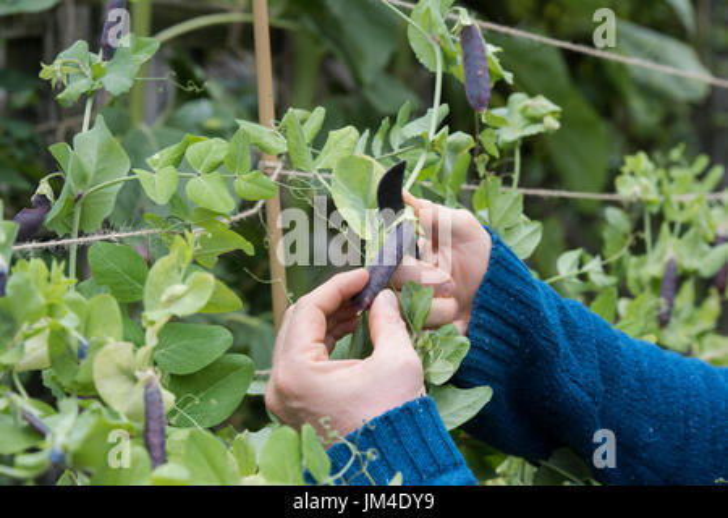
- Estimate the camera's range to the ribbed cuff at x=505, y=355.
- 0.844 m
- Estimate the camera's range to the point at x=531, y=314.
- 0.827 m
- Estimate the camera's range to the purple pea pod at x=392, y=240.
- 0.719 m
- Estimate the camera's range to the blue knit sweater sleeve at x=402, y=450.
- 0.681 m
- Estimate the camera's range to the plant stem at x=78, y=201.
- 0.726 m
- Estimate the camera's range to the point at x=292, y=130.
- 0.759 m
